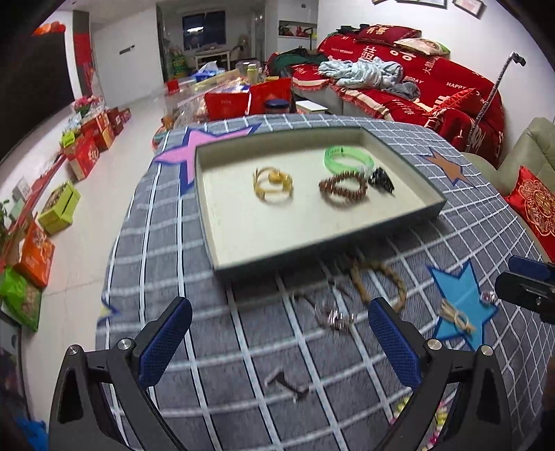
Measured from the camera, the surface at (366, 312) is 16cm away.
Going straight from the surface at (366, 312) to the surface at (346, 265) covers 5cm.
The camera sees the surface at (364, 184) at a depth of 24cm.
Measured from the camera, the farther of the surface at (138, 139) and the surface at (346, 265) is the surface at (138, 139).
